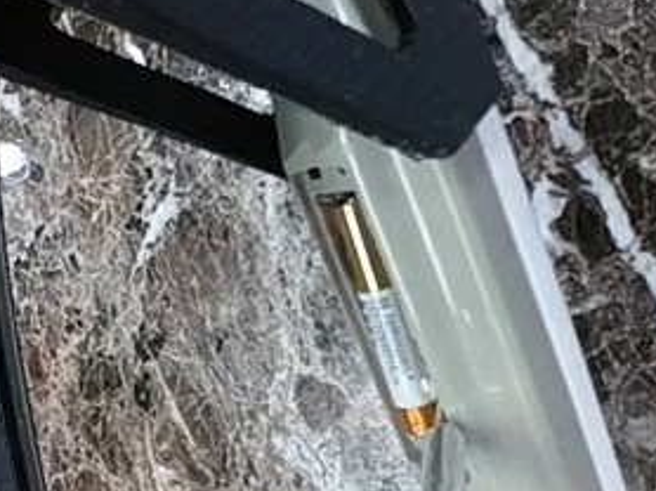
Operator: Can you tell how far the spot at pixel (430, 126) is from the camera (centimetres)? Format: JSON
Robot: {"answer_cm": 10.2}
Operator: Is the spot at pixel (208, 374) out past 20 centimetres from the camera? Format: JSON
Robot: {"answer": true}
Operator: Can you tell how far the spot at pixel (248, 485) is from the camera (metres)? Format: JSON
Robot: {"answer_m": 0.239}
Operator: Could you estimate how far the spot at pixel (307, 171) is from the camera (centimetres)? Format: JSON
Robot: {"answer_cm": 13.5}
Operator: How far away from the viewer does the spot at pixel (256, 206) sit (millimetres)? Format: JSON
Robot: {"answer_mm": 237}
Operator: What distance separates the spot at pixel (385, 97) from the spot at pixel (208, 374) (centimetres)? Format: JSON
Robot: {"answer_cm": 16.4}
